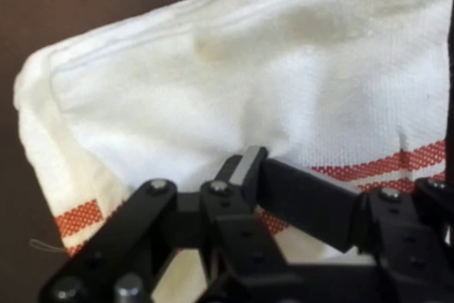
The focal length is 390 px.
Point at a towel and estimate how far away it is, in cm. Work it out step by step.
Position in the image: (269, 67)
Edge pixels: (21, 138), (448, 57)
Span in pixels = sqrt((448 - 21)^2 + (138 - 57)^2) = 435 px
True span ≈ 16.8 cm
Depth = focal length * true span / span in pixels = 390 * 16.8 / 435 = 15.1 cm
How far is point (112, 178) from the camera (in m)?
0.154
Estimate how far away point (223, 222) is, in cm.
9.9
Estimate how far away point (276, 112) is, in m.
0.151
